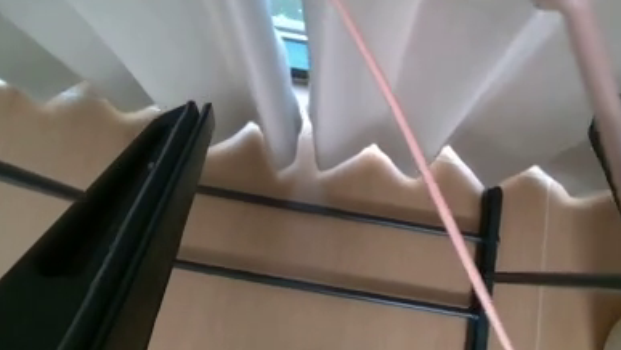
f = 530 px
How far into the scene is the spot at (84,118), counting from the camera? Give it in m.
1.255 meters.

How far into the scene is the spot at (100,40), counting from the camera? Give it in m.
0.827 meters.

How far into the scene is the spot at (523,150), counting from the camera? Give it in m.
0.913 meters.

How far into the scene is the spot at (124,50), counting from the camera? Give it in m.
0.693 meters.

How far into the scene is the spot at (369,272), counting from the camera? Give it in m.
1.168 meters.

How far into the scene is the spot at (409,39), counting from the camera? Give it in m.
0.675 meters.

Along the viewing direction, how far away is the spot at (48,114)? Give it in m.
Looks like 1.257 meters.

